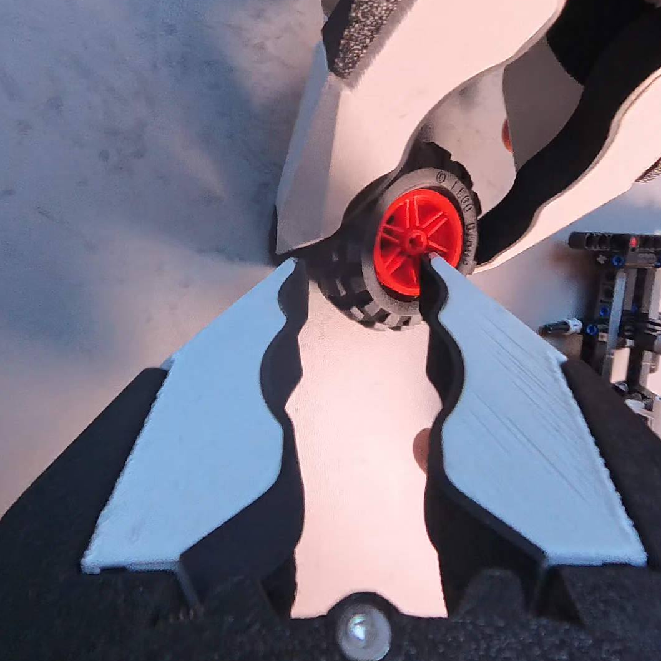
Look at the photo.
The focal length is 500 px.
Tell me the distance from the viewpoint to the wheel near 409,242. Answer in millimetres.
roughly 144 mm
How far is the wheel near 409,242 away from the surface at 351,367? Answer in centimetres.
roughly 5.3 cm
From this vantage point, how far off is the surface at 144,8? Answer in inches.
roughly 4.6 in
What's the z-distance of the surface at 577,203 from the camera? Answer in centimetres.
roughly 12.9 cm
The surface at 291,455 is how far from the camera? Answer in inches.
roughly 3.1 in
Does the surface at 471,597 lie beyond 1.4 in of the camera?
yes
